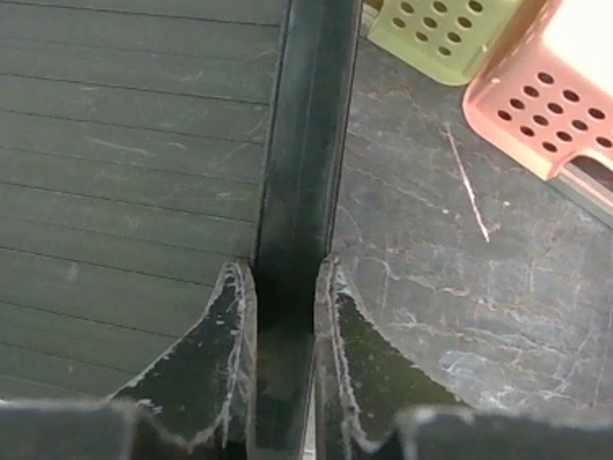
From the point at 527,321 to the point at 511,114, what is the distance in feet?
0.360

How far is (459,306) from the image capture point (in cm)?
37.3

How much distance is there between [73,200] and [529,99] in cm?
24.5

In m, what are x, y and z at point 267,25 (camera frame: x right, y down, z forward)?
(-0.010, -0.051, 0.171)

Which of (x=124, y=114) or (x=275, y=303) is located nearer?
(x=275, y=303)

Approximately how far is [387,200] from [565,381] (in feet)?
0.432

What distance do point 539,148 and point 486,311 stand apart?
0.093 meters

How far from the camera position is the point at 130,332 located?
18.8 centimetres

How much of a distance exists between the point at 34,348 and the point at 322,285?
0.107 metres

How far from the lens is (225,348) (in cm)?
9.7

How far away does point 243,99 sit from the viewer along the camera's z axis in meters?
0.175

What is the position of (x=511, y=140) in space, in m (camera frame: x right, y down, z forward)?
(0.113, -0.050, 0.387)

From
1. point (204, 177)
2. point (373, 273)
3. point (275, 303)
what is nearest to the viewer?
point (275, 303)

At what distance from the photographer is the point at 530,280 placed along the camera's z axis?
1.246 ft

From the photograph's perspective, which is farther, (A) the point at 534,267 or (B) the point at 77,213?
(A) the point at 534,267

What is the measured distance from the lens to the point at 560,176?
0.378 meters

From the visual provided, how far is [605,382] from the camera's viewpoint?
1.228ft

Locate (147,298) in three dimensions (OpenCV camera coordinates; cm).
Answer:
(-4.2, 1.8, 18.7)

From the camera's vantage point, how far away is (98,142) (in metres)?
0.186

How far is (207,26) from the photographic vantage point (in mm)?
176

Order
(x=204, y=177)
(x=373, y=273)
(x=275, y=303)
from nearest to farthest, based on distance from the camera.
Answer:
(x=275, y=303) → (x=204, y=177) → (x=373, y=273)

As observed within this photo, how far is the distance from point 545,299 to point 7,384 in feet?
0.913
